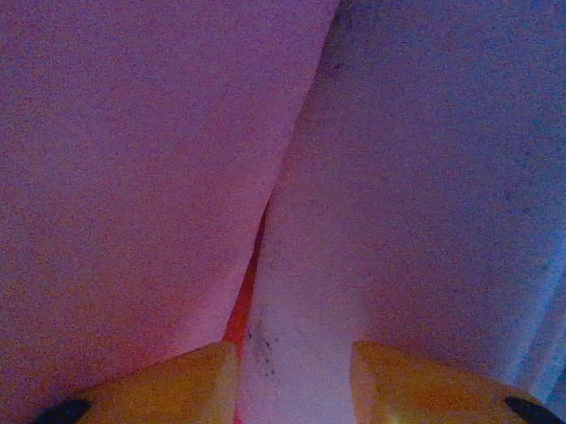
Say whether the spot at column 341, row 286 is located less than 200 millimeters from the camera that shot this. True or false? True
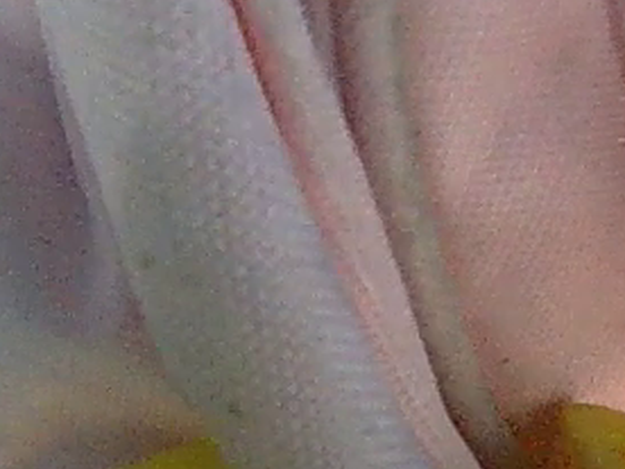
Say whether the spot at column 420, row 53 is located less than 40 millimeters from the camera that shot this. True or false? False
